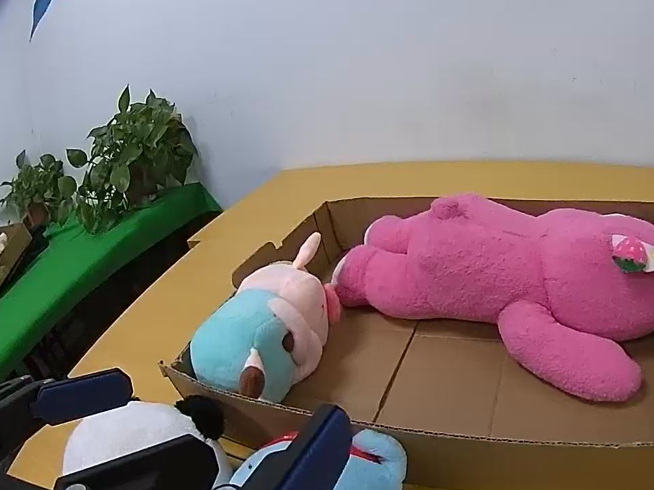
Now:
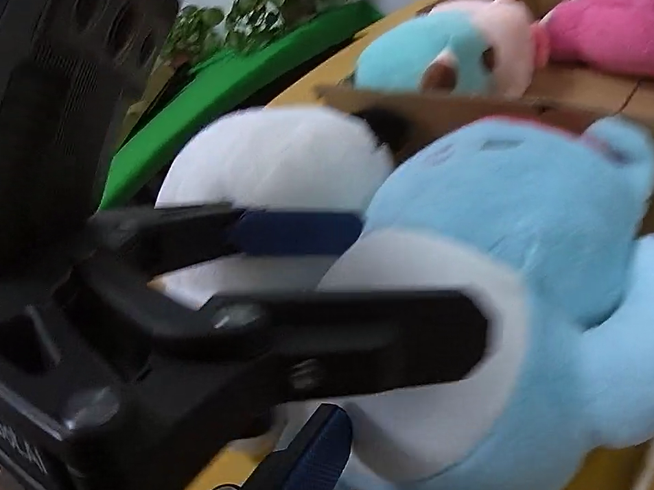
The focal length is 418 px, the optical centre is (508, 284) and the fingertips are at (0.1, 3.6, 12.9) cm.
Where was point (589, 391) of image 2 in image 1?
out of view
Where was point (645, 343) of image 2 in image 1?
out of view
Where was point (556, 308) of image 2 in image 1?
out of view
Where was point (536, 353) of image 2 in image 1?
out of view
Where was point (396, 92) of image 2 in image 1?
[220, 390]
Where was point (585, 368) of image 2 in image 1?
out of view
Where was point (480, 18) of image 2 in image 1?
[280, 301]
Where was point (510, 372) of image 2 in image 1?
out of view
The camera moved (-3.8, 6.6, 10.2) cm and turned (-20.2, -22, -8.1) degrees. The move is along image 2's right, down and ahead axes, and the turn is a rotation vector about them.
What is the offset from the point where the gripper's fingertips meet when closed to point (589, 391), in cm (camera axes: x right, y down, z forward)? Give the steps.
In image 1: out of view, so can't triangulate
Estimated depth ≈ 12.4 cm
Right of the camera ≈ 2.5 cm
Down from the camera ≈ 3.3 cm
From the fingertips = (right, down, depth) − fingertips = (2.5, 3.3, 12.4) − (0.1, 3.6, 12.9) = (2.4, -0.3, -0.5) cm
Would the fingertips close on that exact spot? maybe
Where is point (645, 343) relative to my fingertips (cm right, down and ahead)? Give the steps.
In image 1: out of view, so can't triangulate
Estimated depth ≈ 13.0 cm
Right of the camera ≈ 4.4 cm
Down from the camera ≈ 1.9 cm
From the fingertips = (right, down, depth) − fingertips = (4.4, 1.9, 13.0) − (0.1, 3.6, 12.9) = (4.3, -1.7, 0.1) cm
Would the fingertips close on that exact spot? maybe
